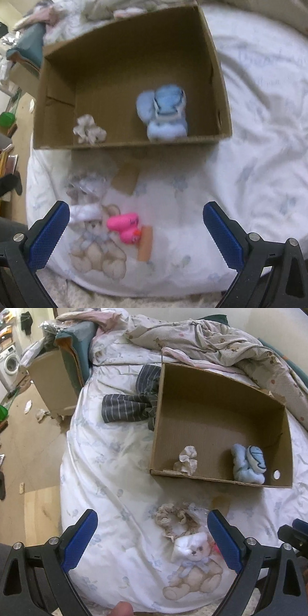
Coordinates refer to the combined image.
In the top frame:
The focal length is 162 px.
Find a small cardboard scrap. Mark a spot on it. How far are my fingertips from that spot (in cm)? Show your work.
Where the fingertips would meet: pixel (138, 201), depth ≈ 12.9 cm
Small cardboard scrap: pixel (125, 179), depth ≈ 25.1 cm
Ahead = object depth - fingertip depth = 25.1 - 12.9 = 12.2 cm
Right of the fingertips ≈ -2.0 cm
Down from the fingertips ≈ -0.1 cm
Total distance = √(ahead² + right² + down²) = √(12.2² + (-2.0)² + (-0.1)²) = 12.4 cm
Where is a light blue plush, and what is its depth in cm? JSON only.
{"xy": [165, 113], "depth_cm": 19.1}
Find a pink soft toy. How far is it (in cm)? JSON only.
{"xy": [125, 225], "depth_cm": 19.2}
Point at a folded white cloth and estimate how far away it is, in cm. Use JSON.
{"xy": [86, 211], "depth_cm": 23.6}
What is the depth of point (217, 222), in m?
0.083
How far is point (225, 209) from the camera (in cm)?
17.9
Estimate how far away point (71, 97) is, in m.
0.315
